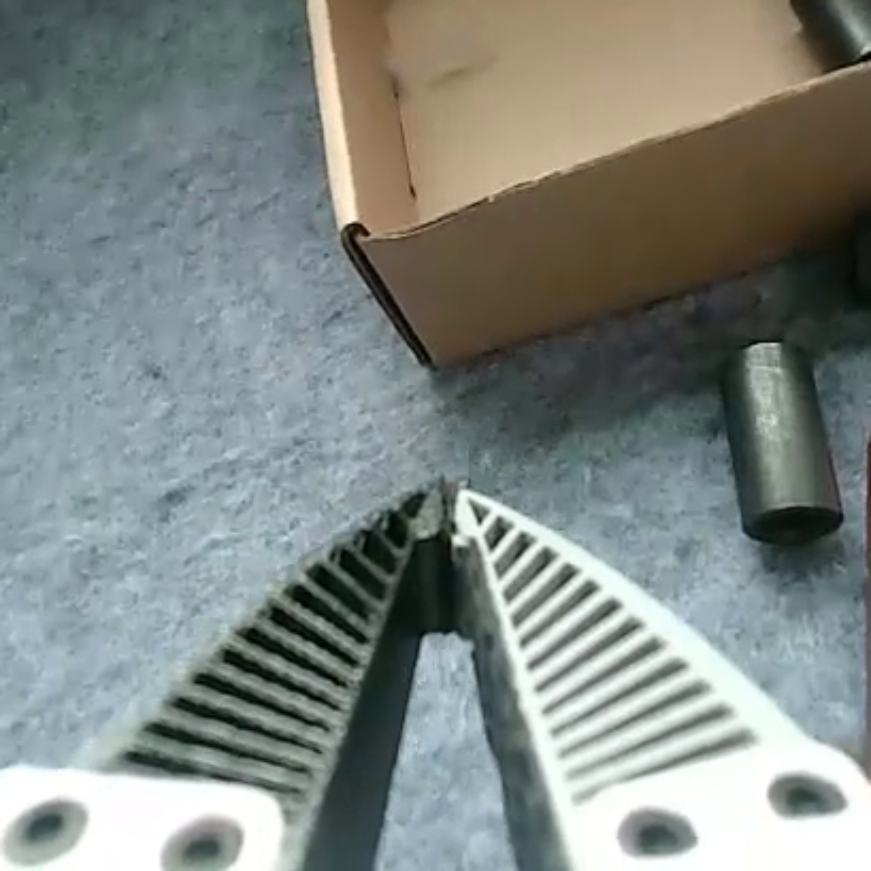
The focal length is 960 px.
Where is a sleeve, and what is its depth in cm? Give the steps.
Location: (780, 439)
Edge pixels: (761, 344), (796, 541)
Size in the image = √((796 − 761)² + (541 − 344)²) = 200 px
Physical size ≈ 3.7 cm
Distance from the camera = focal length × physical size / size in the image = 960 × 3.7 / 200 = 17.8 cm
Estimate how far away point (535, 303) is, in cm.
20.5
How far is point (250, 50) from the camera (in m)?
0.302
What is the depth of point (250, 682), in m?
0.092
